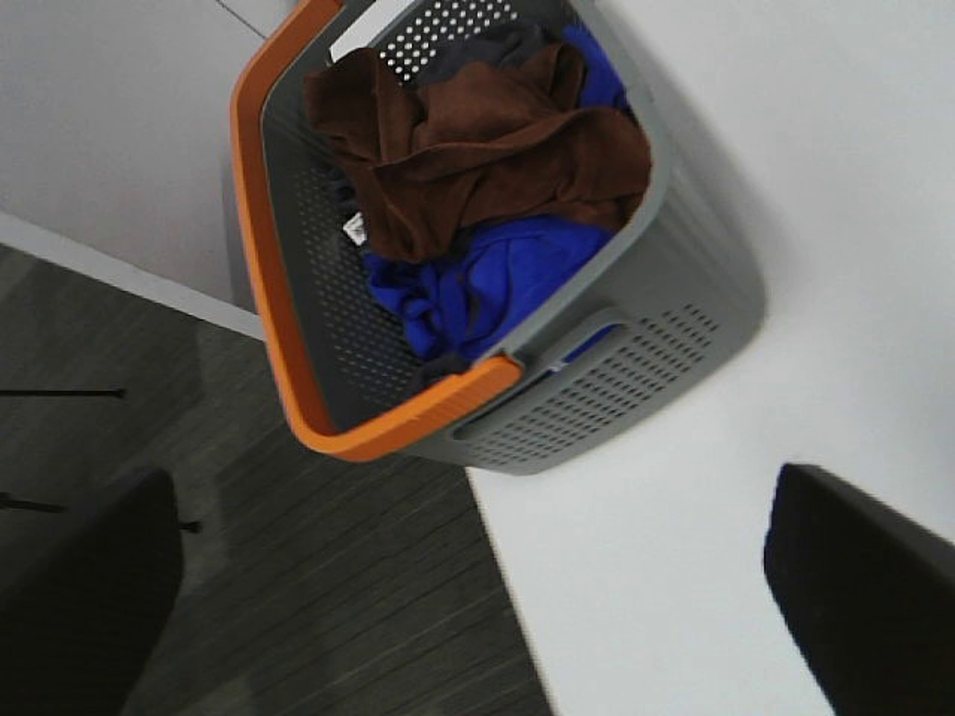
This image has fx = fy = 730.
Q: How much do the fingers need to go left or right to get in line with the grey perforated basket at [642, 375]? Roughly is fine.
A: right by 10cm
Q: Is 19cm more than the distance from the fingertips to the towel at [491, 142]?
A: no
Q: How far ahead, along the approach direction, is the grey perforated basket at [642, 375] from the gripper fingers? Roughly is fine.
A: about 30cm
